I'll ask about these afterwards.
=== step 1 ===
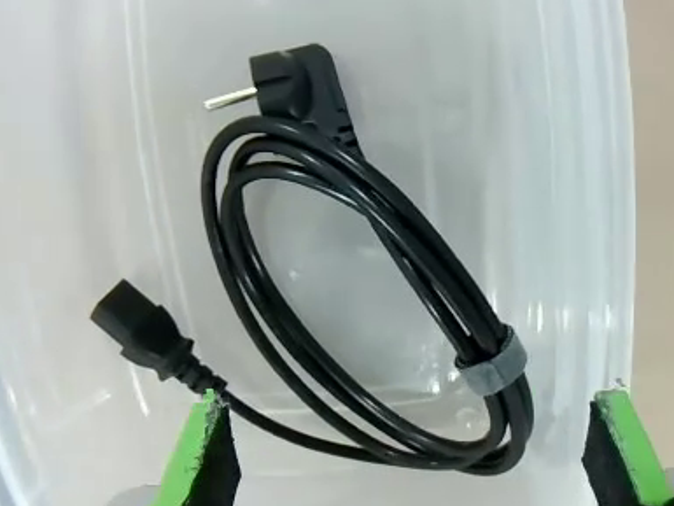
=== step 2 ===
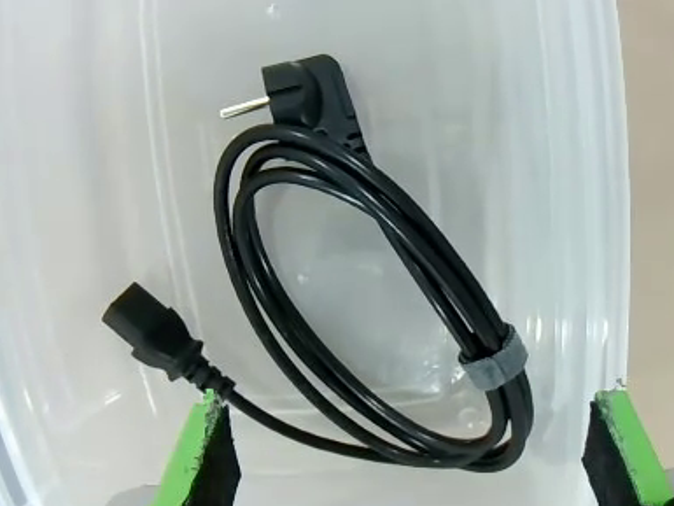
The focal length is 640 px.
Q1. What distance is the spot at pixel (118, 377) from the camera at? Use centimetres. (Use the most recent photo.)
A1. The depth is 27.9 cm.

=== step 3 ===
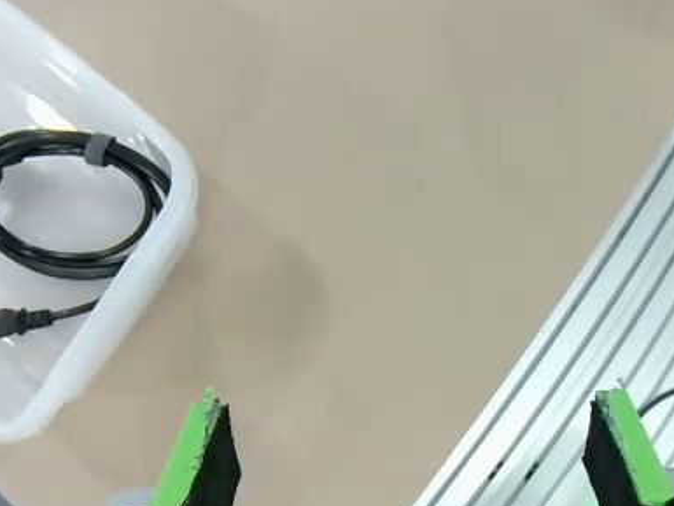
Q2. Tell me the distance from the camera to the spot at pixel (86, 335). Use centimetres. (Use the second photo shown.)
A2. Looks like 26.2 cm.

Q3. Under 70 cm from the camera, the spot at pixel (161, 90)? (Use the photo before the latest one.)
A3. yes

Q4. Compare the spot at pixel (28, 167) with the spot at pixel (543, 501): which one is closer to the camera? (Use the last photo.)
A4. I'd say the spot at pixel (28, 167).

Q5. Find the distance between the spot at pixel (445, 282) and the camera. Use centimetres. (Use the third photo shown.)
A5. That's 43.9 cm.

